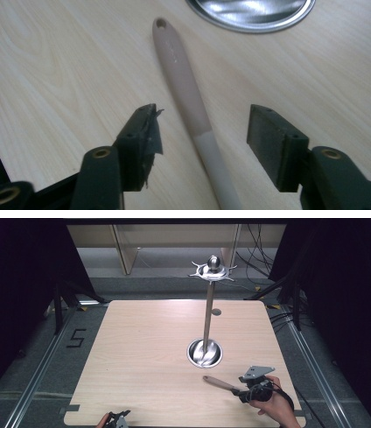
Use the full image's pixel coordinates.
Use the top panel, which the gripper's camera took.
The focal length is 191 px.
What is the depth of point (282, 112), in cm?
15.4
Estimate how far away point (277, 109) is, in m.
0.155
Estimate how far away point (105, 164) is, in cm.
5.9
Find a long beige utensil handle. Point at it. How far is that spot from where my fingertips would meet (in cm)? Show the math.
Where the fingertips would meet: pixel (199, 119), depth ≈ 11.2 cm
Long beige utensil handle: pixel (182, 76), depth ≈ 16.4 cm
Forward = object depth − fingertip depth = 16.4 − 11.2 = 5.2 cm
Right of the fingertips ≈ -1.1 cm
Down from the fingertips ≈ -3.3 cm
Total distance = √(forward² + right² + down²) = √(5.2² + (-1.1)² + (-3.3)²) = 6.3 cm
